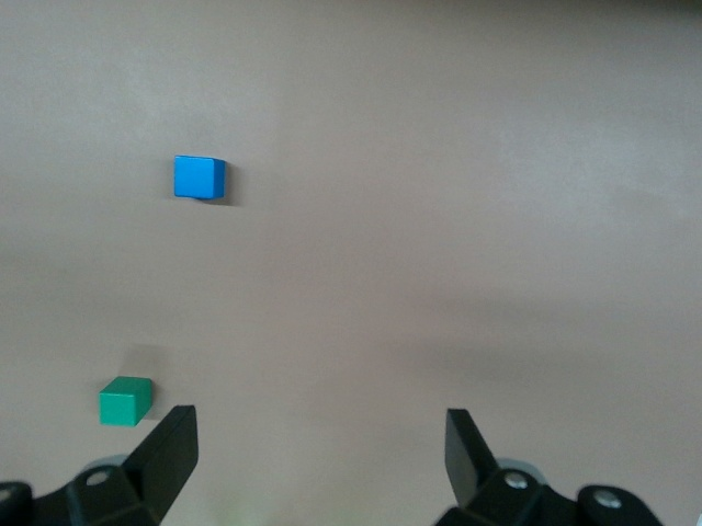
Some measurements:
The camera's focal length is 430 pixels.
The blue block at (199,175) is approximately six centimetres in width.
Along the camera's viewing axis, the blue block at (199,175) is fifty-two centimetres out.
